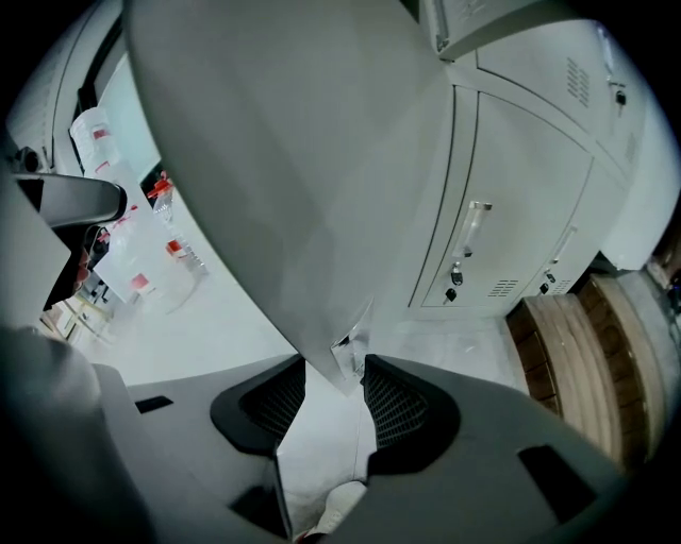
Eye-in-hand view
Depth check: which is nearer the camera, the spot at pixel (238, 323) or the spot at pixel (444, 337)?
spot at pixel (444, 337)
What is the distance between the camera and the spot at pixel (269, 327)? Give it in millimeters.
474
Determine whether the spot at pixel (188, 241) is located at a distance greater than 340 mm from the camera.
yes
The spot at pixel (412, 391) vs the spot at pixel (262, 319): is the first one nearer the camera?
yes
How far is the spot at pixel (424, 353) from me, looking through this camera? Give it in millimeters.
329
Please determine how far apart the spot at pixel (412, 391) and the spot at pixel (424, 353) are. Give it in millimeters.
349
